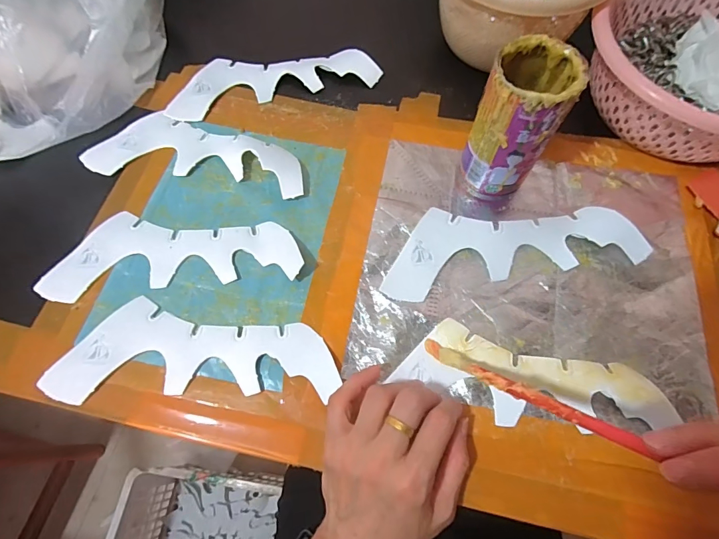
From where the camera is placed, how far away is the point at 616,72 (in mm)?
344

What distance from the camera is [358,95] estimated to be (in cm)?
42.4

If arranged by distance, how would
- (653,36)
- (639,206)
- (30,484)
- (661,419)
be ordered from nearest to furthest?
(661,419) → (639,206) → (653,36) → (30,484)

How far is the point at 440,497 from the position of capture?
10.10 inches

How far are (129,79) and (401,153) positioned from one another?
292 mm

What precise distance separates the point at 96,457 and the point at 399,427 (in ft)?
3.344

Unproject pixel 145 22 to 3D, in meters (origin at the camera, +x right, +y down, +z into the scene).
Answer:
(-0.237, -0.275, 0.429)

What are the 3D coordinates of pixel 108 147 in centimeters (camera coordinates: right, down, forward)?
(-24.9, -12.2, 38.4)

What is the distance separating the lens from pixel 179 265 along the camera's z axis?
33.4cm

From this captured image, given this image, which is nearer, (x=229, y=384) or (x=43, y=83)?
(x=229, y=384)

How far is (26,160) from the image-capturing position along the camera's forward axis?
0.373 meters

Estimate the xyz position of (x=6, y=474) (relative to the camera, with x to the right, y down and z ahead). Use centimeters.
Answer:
(-87.6, 50.8, 95.9)

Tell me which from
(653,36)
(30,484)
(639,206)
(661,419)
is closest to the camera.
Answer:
(661,419)

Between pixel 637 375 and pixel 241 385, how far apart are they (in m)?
0.310

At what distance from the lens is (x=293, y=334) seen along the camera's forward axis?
12.26 inches

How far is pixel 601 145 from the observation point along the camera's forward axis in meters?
0.400

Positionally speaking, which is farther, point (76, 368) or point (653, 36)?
point (653, 36)

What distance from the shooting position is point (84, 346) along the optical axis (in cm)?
30.2

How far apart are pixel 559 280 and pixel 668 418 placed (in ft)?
0.416

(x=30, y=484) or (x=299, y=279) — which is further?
(x=30, y=484)

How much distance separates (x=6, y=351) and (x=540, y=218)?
0.468m

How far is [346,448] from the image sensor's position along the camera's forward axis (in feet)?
0.840

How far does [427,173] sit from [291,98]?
0.172m
